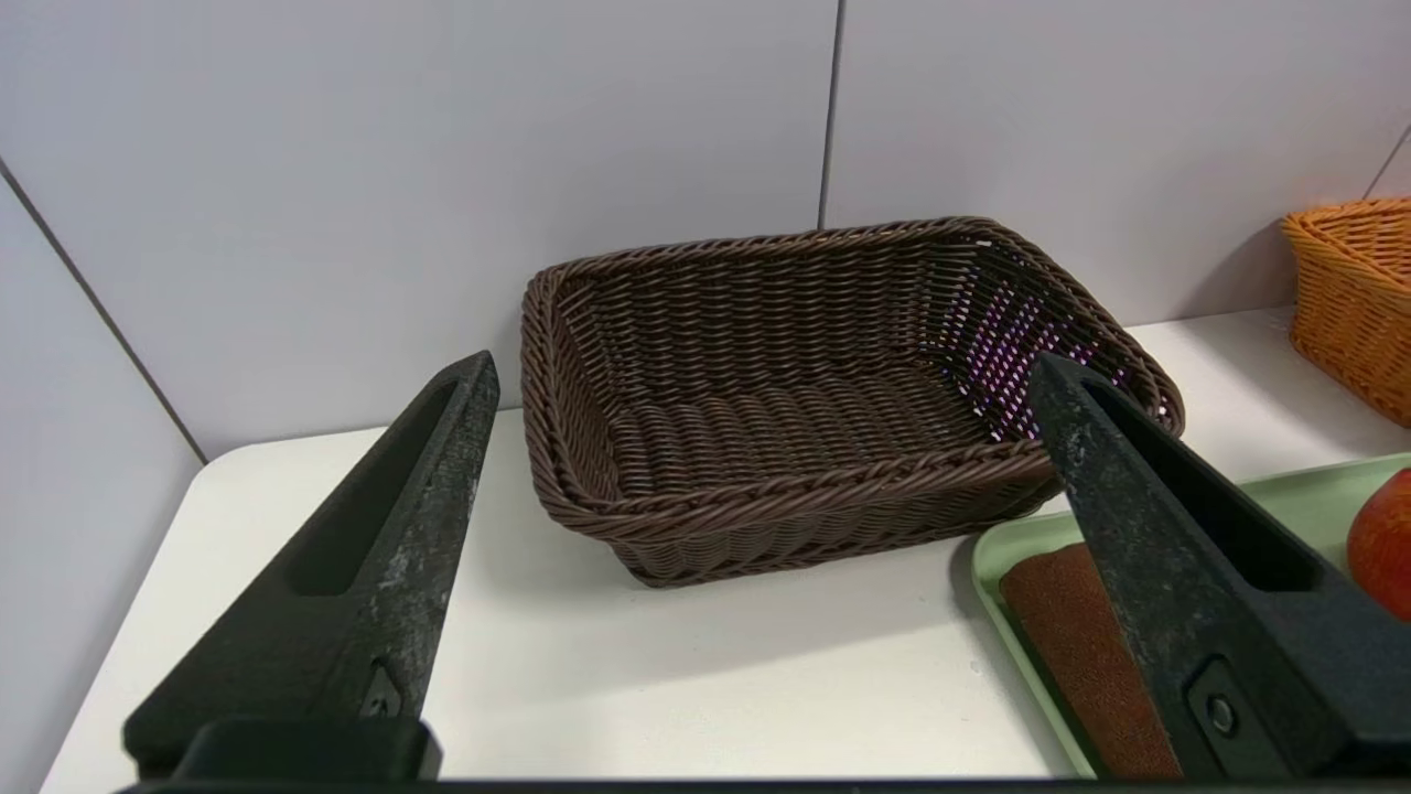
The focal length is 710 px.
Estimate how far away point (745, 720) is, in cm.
31.7
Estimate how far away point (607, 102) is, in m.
0.36
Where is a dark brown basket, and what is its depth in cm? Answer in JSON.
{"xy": [781, 420], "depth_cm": 44.8}
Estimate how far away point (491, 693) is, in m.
0.33
